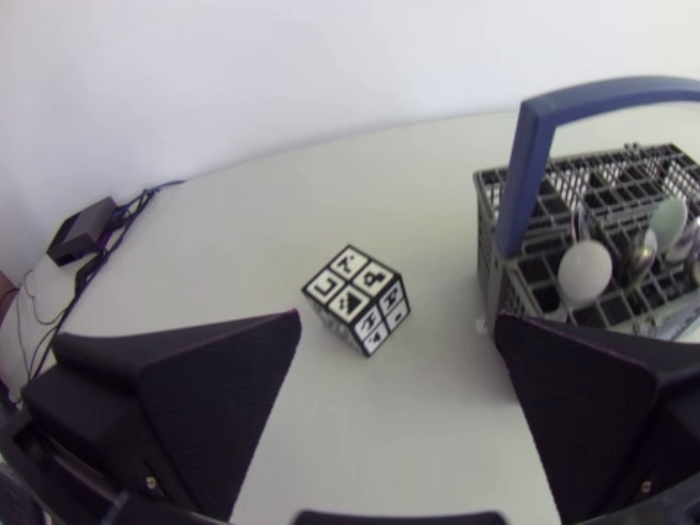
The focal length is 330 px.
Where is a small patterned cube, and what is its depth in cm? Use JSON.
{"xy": [356, 293], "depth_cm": 25.1}
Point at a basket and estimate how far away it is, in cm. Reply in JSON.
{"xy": [651, 312], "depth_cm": 13.6}
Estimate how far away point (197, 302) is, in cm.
34.6
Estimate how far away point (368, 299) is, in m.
0.246
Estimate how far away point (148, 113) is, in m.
0.450
